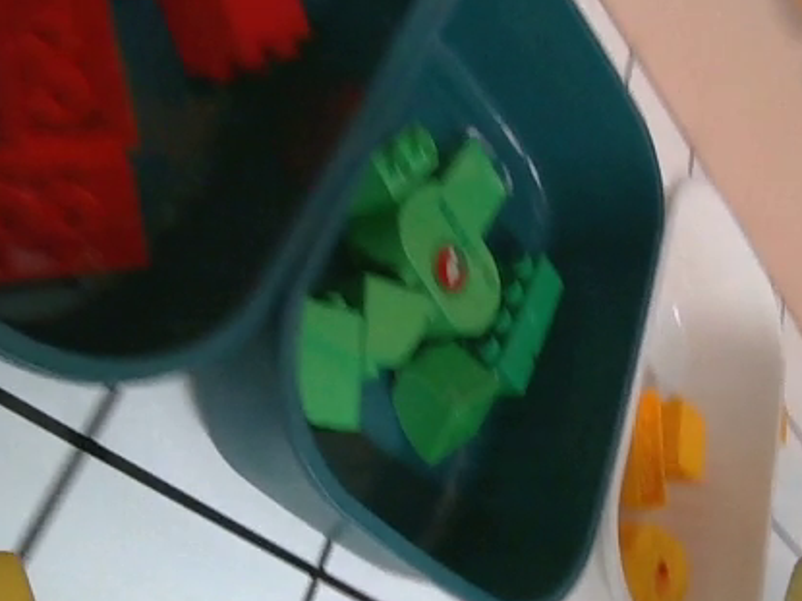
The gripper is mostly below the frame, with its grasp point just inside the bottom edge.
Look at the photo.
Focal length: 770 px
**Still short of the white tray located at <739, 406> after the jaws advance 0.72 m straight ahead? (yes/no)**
No.

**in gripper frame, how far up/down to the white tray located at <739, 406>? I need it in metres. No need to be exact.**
0.18 m down.

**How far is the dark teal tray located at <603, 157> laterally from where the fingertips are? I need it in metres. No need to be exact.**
0.10 m to the right.

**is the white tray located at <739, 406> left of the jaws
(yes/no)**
No.

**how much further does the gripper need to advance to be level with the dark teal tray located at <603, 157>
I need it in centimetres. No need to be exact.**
30 cm.

